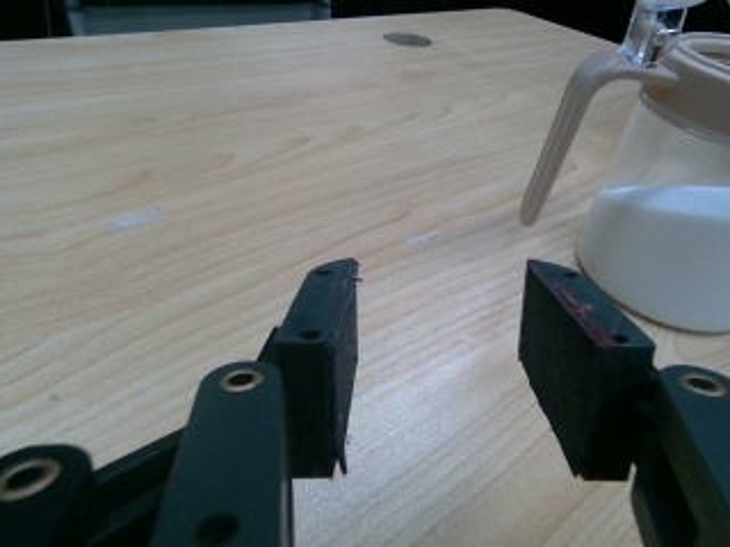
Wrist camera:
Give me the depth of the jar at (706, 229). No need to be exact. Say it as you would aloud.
One hundred sixty-six millimetres.
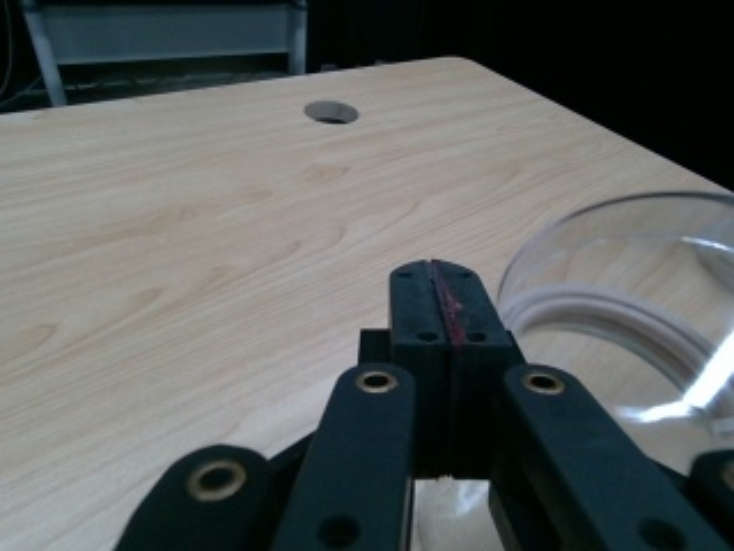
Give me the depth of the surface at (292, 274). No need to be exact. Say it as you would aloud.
Two hundred eighty-four millimetres.
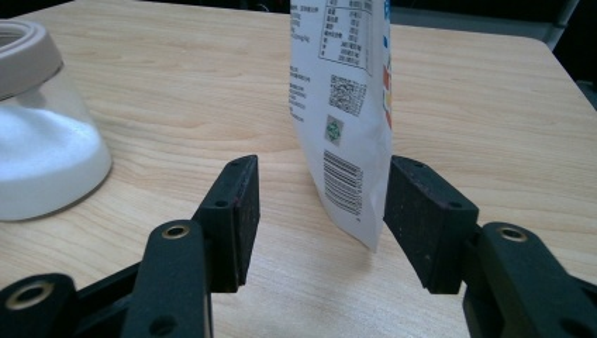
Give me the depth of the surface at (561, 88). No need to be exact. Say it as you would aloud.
Three hundred seven millimetres.
